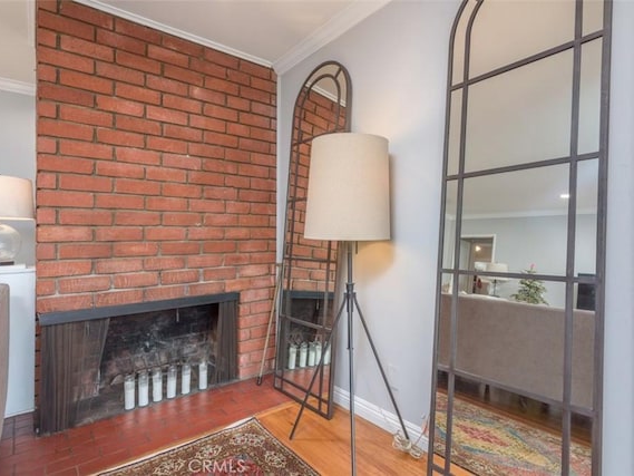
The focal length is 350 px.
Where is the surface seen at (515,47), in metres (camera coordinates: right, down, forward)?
(0.85, -0.81, 1.47)

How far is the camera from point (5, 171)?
3382mm

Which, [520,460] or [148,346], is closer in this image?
[520,460]

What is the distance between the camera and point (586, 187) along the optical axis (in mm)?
1249

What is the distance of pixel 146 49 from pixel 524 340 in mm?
2745

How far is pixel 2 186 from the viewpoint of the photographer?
2.09 metres

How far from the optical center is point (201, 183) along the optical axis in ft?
8.49

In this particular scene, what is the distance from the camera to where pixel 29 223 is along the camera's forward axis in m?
3.46

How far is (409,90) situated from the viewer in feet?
6.33

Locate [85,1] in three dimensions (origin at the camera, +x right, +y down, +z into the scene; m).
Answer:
(-1.37, -1.40, 2.16)

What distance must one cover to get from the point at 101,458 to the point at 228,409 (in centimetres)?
71

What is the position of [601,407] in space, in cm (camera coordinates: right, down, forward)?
(98, 58, 117)

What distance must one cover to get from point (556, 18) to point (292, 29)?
1.64 m

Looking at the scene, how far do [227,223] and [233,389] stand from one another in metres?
1.22

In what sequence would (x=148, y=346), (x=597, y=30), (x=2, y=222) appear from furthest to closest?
(x=2, y=222) → (x=148, y=346) → (x=597, y=30)

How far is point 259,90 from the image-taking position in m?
2.86

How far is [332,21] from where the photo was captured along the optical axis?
7.58 feet

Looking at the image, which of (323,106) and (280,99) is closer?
(323,106)

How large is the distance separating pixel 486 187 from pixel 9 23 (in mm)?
3265

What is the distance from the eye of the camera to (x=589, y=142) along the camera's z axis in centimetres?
124

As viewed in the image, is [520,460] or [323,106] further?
[323,106]

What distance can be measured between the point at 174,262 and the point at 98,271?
1.45 ft

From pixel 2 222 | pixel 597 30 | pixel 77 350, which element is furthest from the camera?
pixel 2 222
